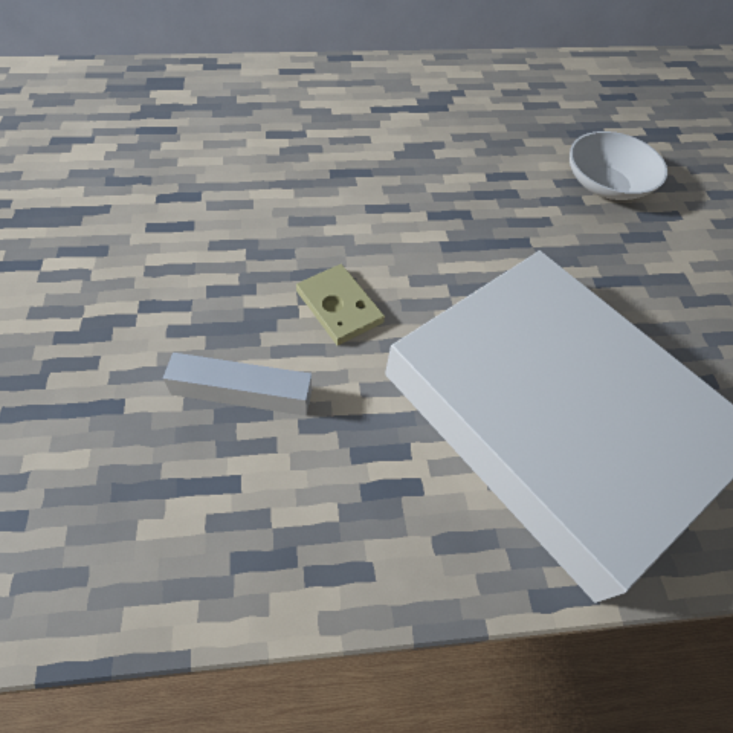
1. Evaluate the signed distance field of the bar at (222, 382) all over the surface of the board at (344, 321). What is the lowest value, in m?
0.041
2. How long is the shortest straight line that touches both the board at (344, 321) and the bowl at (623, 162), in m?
0.227
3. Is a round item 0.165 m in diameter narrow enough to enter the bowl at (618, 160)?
No
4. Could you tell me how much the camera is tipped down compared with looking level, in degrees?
58
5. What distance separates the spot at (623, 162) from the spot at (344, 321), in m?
0.326
